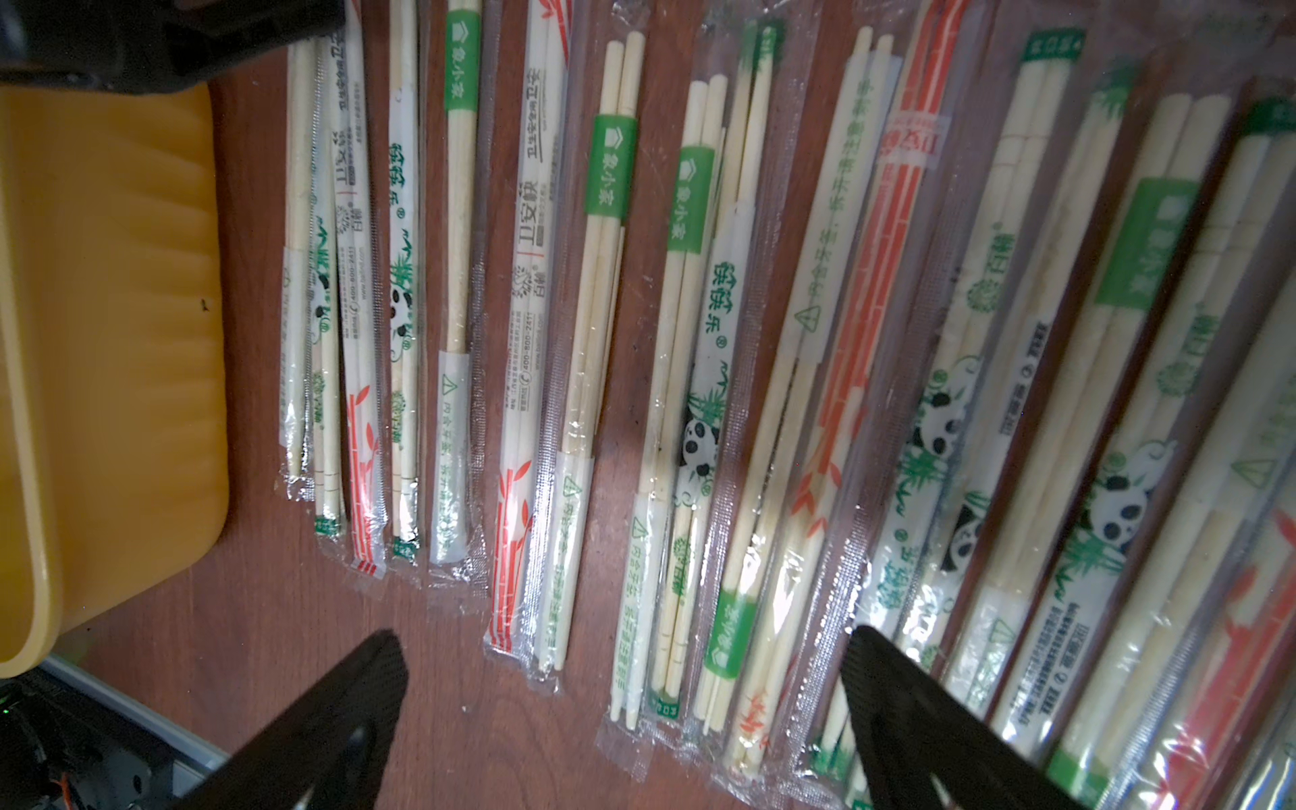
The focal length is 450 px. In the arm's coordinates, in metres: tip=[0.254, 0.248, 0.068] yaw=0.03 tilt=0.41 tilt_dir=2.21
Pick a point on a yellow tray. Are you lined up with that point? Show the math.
Yellow tray: at (115, 476)
Spot straight below the gripper: (674, 547)
Gap right in the picture ≈ -0.182 m
Gap up in the picture ≈ 0.018 m
Picture right, in the arm's axes = (cos(yaw), sin(yaw)) = (cos(0.03), sin(0.03)) = (1.000, 0.030)
Picture up, in the arm's axes = (-sin(yaw), cos(yaw)) = (-0.030, 1.000)
Move = gap right * picture right + gap up * picture up = -0.182 * (1.000, 0.030) + 0.018 * (-0.030, 1.000) = (-0.183, 0.013) m
Target = tip + move = (0.254, 0.248) + (-0.183, 0.013) = (0.071, 0.261) m
Distance to move = sqrt((-0.183)^2 + 0.013^2) = 0.183 m
Lined up (within 0.02 m)? 0.183 >= 0.02, so no
